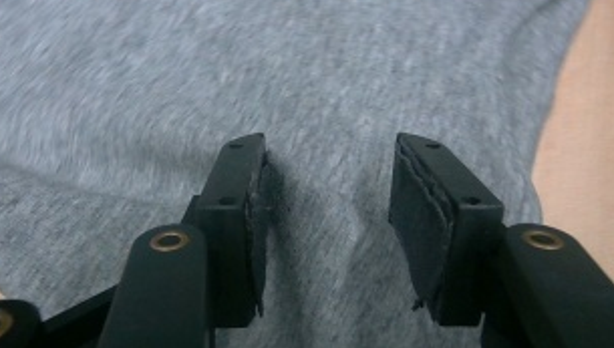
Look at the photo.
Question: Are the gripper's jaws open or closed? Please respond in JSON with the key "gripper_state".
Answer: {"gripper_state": "open"}

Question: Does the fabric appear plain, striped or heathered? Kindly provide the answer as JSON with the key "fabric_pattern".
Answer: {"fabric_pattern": "heathered"}

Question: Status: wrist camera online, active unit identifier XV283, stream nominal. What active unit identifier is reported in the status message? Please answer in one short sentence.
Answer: The active unit identifier reported is XV283.

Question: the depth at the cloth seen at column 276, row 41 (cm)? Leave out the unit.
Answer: 12.5

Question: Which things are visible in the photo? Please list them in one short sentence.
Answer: The photo shows a grey cloth, a light tan surface and the black jaws of a gripper.

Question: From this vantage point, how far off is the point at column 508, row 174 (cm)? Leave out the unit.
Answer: 10.9

